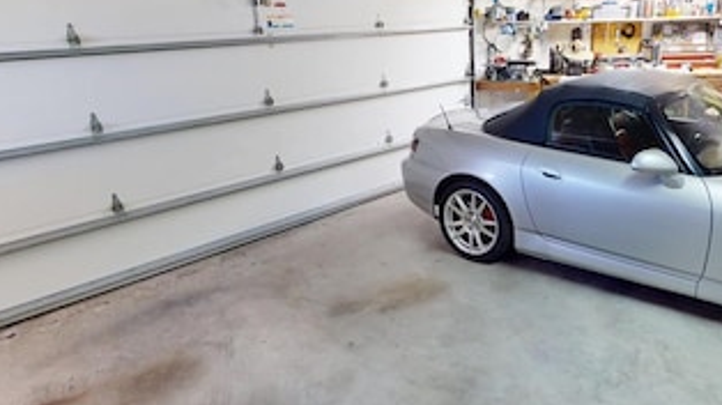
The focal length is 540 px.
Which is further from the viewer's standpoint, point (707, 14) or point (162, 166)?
point (707, 14)

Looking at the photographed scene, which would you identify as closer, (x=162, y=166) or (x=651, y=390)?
(x=651, y=390)

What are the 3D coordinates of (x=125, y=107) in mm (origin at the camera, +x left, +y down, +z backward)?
(1425, -613, -3815)

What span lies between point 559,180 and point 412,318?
1128mm

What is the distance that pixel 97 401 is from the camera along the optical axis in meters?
2.72

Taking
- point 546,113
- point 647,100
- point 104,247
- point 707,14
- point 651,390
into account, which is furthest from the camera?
point 707,14

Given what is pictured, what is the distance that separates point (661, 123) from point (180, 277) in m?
3.22

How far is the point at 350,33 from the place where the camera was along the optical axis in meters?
4.80

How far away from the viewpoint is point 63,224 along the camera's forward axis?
12.1ft

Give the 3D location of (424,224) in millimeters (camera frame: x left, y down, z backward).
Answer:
(-570, 178, -4390)

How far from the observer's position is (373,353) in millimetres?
2734

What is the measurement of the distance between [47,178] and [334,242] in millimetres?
1804

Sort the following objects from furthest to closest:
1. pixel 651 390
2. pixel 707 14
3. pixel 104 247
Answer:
1. pixel 707 14
2. pixel 104 247
3. pixel 651 390

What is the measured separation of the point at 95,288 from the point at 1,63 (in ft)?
4.63

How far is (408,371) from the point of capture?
8.34ft

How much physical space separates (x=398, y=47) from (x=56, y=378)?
12.4ft

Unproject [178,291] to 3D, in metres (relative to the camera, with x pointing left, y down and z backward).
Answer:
(1.10, 0.57, -3.78)

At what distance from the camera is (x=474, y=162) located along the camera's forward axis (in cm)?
328

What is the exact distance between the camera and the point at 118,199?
388 centimetres

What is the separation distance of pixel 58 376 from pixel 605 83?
3.20m

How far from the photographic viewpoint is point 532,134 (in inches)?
121

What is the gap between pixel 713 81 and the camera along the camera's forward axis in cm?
503
